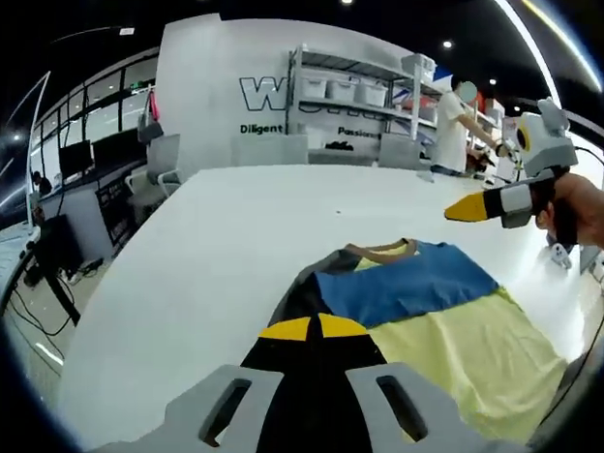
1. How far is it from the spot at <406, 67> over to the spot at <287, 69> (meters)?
approx. 1.71 meters
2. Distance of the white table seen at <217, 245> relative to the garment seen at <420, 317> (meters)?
approx. 0.34 meters
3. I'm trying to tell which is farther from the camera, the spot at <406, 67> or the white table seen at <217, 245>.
the spot at <406, 67>
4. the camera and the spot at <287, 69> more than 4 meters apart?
nope
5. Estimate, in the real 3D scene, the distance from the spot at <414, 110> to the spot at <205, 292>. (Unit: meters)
approx. 2.72 meters
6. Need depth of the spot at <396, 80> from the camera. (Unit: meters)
approx. 2.16 meters
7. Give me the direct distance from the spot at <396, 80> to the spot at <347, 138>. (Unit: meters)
approx. 1.21 meters
